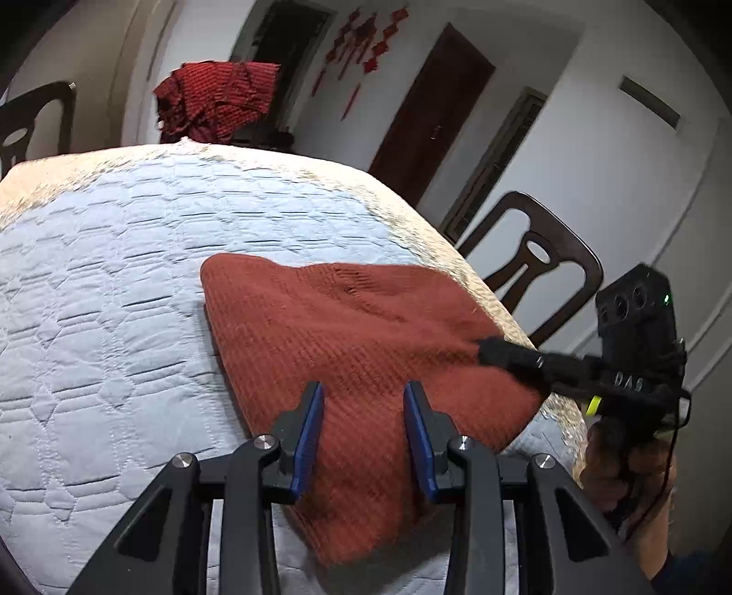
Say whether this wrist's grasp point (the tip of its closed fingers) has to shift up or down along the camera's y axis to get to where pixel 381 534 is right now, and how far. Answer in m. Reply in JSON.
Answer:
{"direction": "down", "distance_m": 0.056}

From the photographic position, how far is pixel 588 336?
105.4cm

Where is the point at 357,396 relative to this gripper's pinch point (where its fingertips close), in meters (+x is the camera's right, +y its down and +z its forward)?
(-0.002, 0.004, 0.002)

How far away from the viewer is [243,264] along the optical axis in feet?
0.632

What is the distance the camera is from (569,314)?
1.824ft

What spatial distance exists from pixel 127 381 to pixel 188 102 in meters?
1.033

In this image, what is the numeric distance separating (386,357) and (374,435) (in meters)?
0.048

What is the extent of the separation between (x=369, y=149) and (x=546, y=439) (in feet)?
8.236

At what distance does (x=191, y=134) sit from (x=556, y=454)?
1.258 metres

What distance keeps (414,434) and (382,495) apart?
3.3 centimetres

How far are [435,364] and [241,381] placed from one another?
0.108 meters

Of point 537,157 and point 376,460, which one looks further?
point 537,157

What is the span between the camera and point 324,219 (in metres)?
0.358

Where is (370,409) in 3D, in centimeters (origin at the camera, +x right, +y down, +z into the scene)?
(0.4, 4.4, 12.6)

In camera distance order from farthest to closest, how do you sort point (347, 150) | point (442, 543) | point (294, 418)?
point (347, 150) > point (442, 543) > point (294, 418)

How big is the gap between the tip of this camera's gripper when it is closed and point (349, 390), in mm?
7

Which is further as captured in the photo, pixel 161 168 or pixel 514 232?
pixel 514 232

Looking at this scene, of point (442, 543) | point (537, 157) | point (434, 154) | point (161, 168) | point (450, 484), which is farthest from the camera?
point (434, 154)

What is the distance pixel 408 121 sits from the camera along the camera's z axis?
2071mm

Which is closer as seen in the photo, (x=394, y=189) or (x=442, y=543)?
(x=442, y=543)

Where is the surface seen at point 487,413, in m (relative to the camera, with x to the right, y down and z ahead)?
(0.064, 0.050, 0.126)

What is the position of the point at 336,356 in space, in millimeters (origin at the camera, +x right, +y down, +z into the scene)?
(-13, 21, 144)

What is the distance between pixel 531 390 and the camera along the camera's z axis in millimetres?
147

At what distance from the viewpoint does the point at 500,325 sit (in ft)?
1.179

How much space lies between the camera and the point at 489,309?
1.259 ft

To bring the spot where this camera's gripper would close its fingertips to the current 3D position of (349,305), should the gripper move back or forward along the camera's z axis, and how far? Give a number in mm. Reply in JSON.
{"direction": "forward", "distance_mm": 66}

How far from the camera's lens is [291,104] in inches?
104.25
